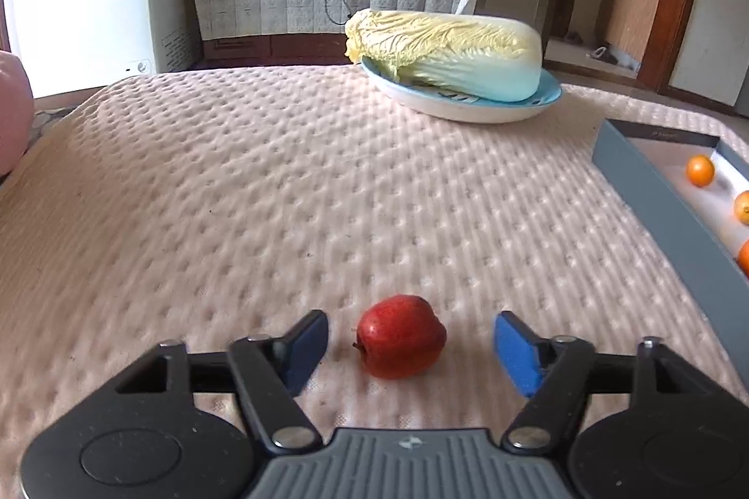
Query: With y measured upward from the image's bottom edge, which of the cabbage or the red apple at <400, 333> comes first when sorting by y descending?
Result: The cabbage.
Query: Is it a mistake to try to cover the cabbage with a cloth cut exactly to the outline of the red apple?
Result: Yes.
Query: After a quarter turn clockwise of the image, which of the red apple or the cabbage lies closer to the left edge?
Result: The red apple.
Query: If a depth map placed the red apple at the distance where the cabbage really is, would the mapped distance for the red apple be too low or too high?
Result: Too high.
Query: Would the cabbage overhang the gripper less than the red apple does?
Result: No.
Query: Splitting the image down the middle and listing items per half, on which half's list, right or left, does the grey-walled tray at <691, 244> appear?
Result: Right.
